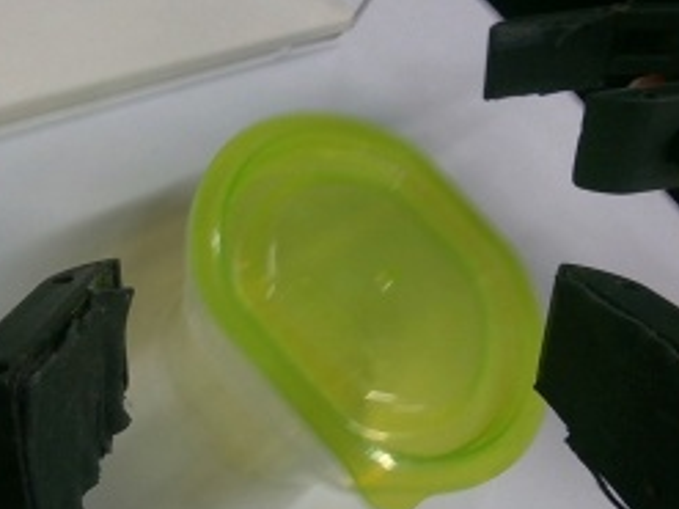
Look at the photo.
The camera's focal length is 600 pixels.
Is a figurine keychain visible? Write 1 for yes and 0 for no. 0
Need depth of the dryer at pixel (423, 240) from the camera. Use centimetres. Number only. Dryer not visible
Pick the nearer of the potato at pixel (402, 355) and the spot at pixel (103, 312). Not visible
